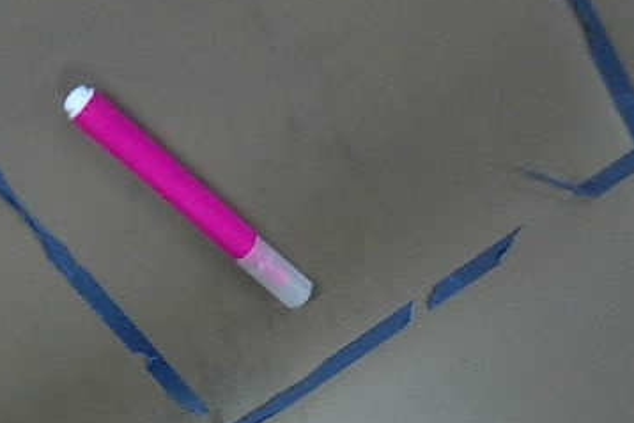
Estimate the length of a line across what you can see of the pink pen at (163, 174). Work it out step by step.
True span: about 13.3 cm
Edge pixels: (72, 94), (306, 300)
Span in pixels = sqrt((306 - 72)^2 + (300 - 94)^2) = 312 px
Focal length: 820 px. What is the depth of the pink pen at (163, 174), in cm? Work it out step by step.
Distance = focal length * true span / span in pixels = 820 * 13.3 / 312 = 35.0 cm
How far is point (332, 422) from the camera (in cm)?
40.7
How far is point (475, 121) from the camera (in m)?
0.353
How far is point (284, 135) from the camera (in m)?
0.347
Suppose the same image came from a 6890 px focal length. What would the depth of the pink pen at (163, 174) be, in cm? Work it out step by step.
Distance = focal length * true span / span in pixels = 6890 * 13.3 / 312 = 293.7 cm
